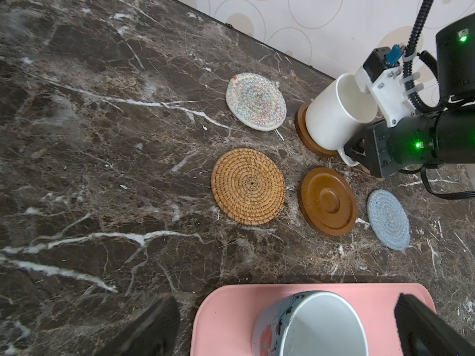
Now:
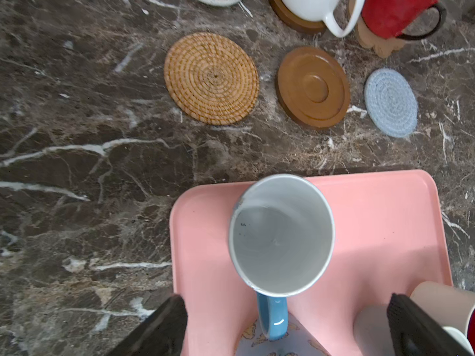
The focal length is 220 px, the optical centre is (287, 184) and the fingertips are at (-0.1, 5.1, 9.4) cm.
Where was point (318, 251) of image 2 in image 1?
out of view
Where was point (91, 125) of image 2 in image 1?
[139, 215]
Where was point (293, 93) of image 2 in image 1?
[312, 203]
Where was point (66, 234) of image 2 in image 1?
[82, 330]
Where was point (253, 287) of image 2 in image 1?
out of view
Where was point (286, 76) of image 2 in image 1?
[307, 189]
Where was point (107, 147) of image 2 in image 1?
[148, 237]
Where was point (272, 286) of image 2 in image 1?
out of view
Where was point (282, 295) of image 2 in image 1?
out of view
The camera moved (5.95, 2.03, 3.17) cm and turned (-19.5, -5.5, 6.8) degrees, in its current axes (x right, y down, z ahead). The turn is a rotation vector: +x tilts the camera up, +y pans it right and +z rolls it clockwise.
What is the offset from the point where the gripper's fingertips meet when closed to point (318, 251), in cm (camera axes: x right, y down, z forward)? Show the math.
Match in image 1: out of view, so can't triangulate
Depth ≈ 18.3 cm
Right of the camera ≈ 2.6 cm
Down from the camera ≈ 5.2 cm
From the fingertips = (right, down, depth) − fingertips = (2.6, 5.2, 18.3) − (-0.1, 5.1, 9.4) = (2.7, 0.1, 8.9) cm
Between the fingers? no
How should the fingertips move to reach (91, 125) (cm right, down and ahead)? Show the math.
Match in image 1: (139, 215)
Lens distortion: small
Corrected for the turn = (139, 215) rotated by (19.5, 5.5, -6.8) degrees = (168, 155)
Shift in x = 168 − 91 = 77 px
Pixels from centre = 168 − 287 = -119 px
Depth = (focal length × move right − pixels from centre × move ahead) ÷ shift = (220 × 5.95 − (-119) × 3.17) ÷ 77 = (1309 − (-377.23)) ÷ 77 = 1686.23 ÷ 77 = 21.9 cm
Right of the camera ≈ -19.6 cm
Down from the camera ≈ -5.6 cm
From the fingertips = (right, down, depth) − fingertips = (-19.6, -5.6, 21.9) − (-0.1, 5.1, 9.4) = (-19.5, -10.7, 12.5) cm
Between the fingers? no
